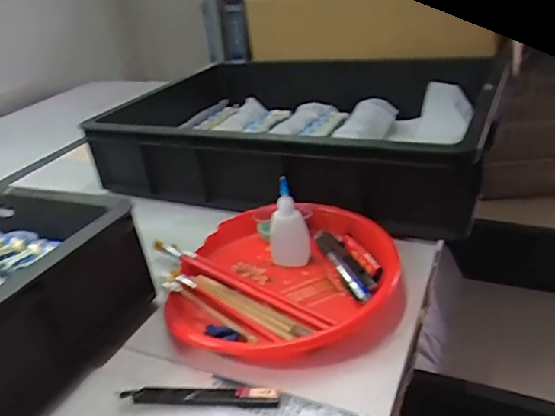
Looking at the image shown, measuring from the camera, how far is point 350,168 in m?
0.553

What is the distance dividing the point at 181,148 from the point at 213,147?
57mm

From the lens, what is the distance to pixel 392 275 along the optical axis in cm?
50.1

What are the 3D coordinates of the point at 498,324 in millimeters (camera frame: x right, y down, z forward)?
(407, 215, 881)

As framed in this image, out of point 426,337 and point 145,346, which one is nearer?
point 145,346

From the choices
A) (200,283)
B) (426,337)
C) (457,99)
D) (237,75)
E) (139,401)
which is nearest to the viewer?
(139,401)

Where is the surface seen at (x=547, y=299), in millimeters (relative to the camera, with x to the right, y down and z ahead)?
(471, 160, 836)

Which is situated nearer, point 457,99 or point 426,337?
point 426,337

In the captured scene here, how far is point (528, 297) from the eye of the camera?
2.794 ft

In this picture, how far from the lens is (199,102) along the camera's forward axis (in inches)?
40.71

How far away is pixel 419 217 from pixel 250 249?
0.696 feet

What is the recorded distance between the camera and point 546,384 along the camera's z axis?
2.764 feet

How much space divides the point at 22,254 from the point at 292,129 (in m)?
0.525

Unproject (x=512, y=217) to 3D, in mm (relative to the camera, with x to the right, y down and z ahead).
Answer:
(1121, 45, 2284)

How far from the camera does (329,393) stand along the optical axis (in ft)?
1.309

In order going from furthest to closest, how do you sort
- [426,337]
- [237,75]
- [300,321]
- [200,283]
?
1. [237,75]
2. [426,337]
3. [200,283]
4. [300,321]

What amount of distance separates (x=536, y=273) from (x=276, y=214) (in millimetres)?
579

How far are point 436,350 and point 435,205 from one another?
0.276 metres

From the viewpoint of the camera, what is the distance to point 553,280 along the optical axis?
85.4 centimetres

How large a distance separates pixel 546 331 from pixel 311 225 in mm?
526

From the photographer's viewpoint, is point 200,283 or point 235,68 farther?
point 235,68

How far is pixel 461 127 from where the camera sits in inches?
31.93

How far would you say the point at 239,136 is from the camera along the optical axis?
625mm
